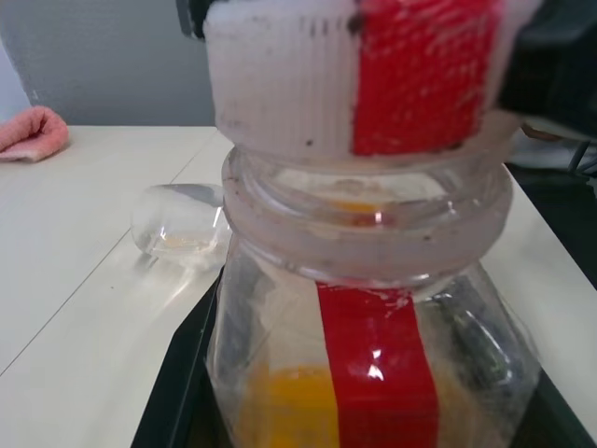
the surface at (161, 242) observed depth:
32.2 centimeters
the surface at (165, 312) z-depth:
26.8 centimeters
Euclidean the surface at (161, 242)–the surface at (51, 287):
9.2 centimeters
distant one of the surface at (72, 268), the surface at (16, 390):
the surface at (72, 268)
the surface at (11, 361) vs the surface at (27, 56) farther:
the surface at (27, 56)
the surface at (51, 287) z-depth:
29.6 centimeters
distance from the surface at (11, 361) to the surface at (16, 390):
2.7 centimeters
